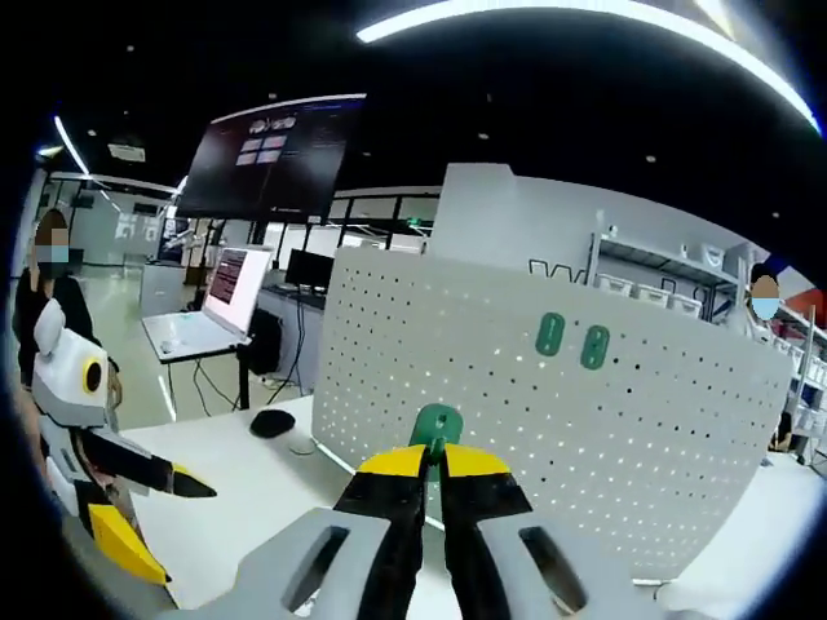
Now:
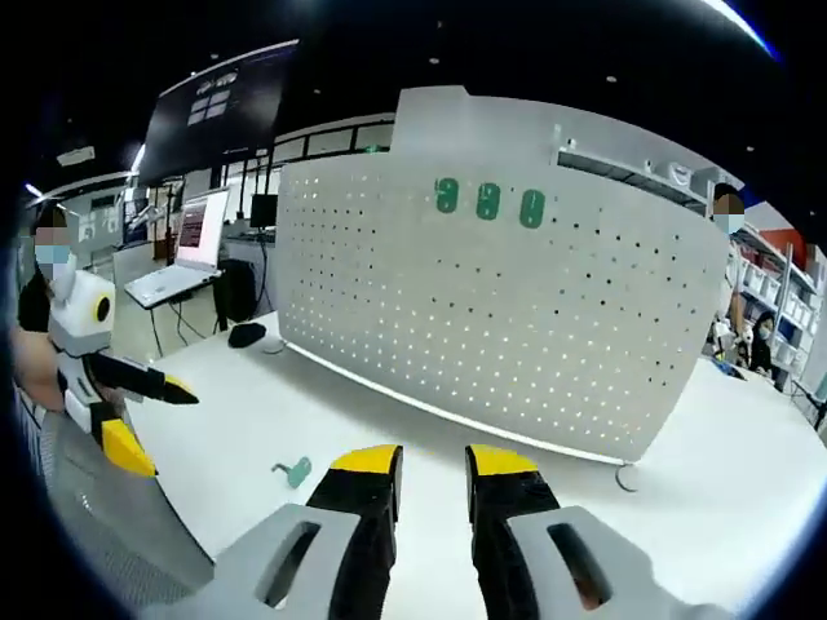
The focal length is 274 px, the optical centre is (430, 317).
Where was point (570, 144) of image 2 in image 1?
[611, 231]
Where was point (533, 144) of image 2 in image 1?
[573, 230]
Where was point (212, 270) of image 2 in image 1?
[241, 336]
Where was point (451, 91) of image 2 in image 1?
[497, 170]
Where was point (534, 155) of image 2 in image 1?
[576, 244]
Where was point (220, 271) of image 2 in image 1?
[249, 339]
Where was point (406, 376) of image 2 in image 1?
hidden
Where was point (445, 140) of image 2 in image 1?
[488, 221]
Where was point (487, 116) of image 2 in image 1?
[531, 200]
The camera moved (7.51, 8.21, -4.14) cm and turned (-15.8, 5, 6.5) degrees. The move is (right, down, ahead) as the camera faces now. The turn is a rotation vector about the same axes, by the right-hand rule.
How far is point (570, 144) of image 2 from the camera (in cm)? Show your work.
Match in image 1: (611, 231)
Lens distortion: too large to triangulate
Depth ≈ 165.4 cm
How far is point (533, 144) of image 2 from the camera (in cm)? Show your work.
Match in image 1: (573, 230)
Lens distortion: too large to triangulate
Depth ≈ 219.5 cm
